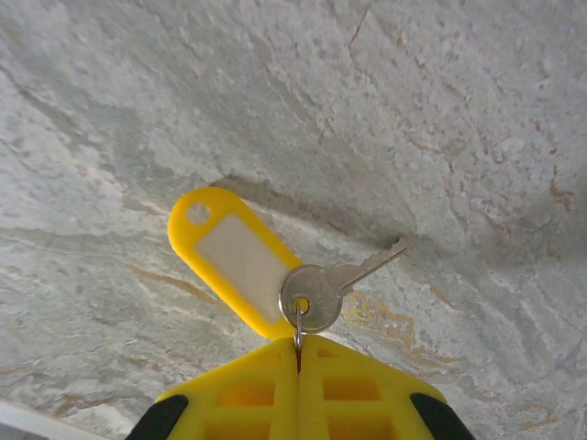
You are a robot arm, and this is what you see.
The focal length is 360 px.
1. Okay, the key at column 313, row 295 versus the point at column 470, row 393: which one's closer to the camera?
The nearer one is the key at column 313, row 295.
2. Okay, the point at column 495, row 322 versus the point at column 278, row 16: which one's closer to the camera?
The nearer one is the point at column 278, row 16.
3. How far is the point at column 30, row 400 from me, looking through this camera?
About 0.116 metres.
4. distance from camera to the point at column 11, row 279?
That's 0.102 metres.
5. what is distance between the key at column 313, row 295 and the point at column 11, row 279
Roughly 0.087 metres.
